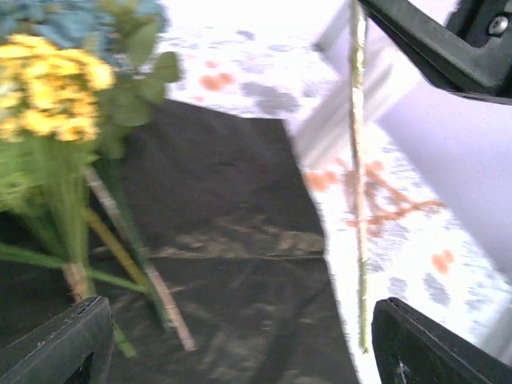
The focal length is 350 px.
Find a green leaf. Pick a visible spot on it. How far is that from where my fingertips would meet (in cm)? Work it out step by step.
Where the fingertips would meet: pixel (244, 316), depth ~ 9.5 cm
Green leaf: pixel (166, 66), depth ~ 40.7 cm
Ahead = object depth - fingertip depth = 40.7 - 9.5 = 31.2 cm
Right of the fingertips ~ -8.5 cm
Down from the fingertips ~ -18.2 cm
Total distance = sqrt(ahead**2 + right**2 + down**2) = sqrt(31.2**2 + (-8.5)**2 + (-18.2)**2) = 37.1 cm
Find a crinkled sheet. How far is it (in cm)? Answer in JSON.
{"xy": [258, 75], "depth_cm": 66.1}
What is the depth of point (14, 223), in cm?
31.9
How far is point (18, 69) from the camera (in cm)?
26.9
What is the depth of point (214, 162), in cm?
47.7
